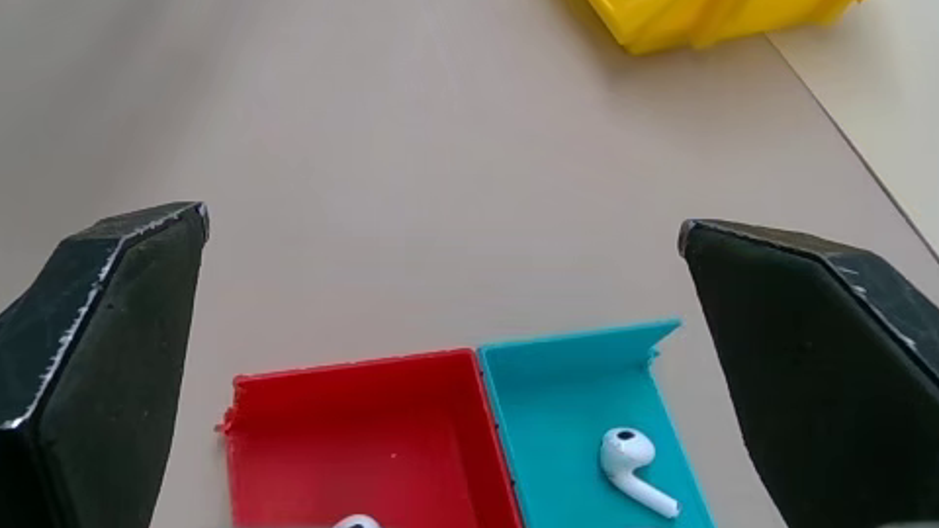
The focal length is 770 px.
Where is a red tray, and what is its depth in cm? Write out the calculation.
Pixel: (390, 440)
Endpoints: (230, 501), (506, 467)
Size in pixels = sqrt((506 - 230)**2 + (501 - 467)**2) = 278 px
True size ~ 7.8 cm
Depth = focal length * true size / size in pixels = 770 * 7.8 / 278 = 21.6 cm
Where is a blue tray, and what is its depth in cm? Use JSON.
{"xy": [558, 390], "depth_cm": 25.6}
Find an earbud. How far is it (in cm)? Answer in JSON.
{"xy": [628, 450], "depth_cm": 23.7}
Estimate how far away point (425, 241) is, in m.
0.288
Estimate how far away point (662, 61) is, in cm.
37.3
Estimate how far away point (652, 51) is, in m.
0.373
